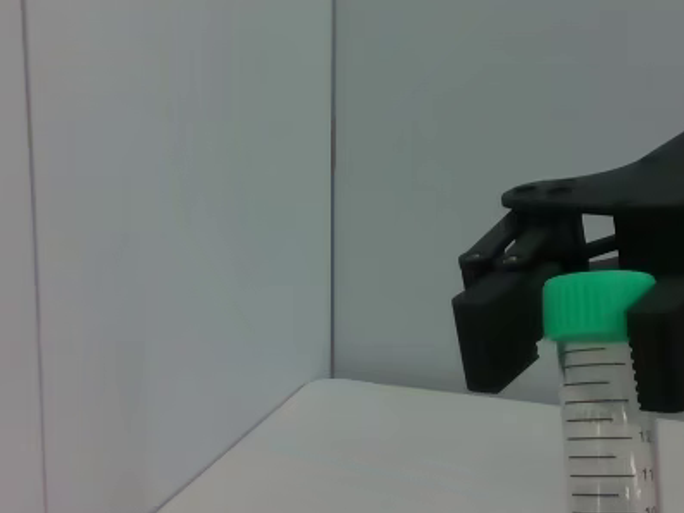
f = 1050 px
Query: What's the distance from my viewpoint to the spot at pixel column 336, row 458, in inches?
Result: 28.6 inches
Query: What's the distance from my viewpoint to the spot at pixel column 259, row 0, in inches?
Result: 27.6 inches
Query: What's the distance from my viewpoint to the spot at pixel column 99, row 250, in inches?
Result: 22.0 inches
